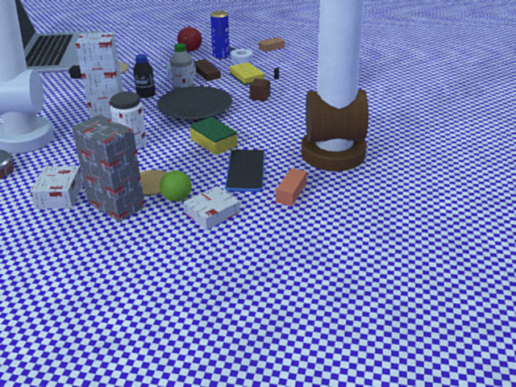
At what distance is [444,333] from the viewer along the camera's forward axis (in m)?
0.888

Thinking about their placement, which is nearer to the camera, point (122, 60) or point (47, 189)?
point (47, 189)

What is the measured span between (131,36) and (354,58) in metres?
1.040

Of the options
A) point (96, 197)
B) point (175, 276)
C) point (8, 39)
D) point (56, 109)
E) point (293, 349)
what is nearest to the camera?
point (293, 349)

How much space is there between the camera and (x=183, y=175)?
45.62 inches

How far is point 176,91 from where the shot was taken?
5.129 feet

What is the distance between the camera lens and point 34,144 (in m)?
1.342

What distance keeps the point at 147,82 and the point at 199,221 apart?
0.588 meters

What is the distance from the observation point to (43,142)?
4.458 ft

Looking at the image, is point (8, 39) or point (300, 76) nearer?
point (8, 39)

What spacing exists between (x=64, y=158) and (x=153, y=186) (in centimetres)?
25.1

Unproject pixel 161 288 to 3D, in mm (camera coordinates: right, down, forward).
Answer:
(-160, 157, 977)

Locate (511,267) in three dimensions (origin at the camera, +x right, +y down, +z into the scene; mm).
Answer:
(433, 126, 1007)

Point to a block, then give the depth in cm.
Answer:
(291, 186), 116.4 cm

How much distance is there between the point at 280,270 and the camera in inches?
39.70

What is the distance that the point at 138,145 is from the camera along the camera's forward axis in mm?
1339

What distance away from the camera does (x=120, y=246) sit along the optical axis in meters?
1.067

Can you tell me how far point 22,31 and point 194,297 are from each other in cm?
129.3
